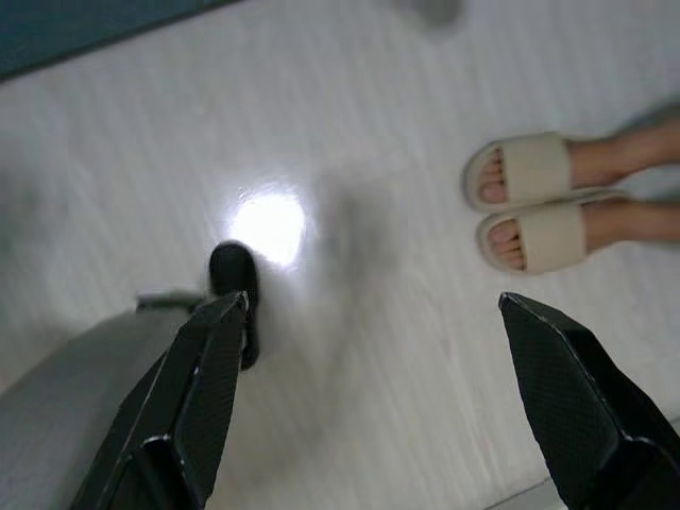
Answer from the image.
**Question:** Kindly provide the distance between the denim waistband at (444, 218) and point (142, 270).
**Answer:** I don't see any denim waistband in this image.

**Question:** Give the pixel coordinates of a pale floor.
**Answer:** (351, 350)

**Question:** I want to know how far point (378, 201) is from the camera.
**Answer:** It's roughly 67 centimeters from the lens.

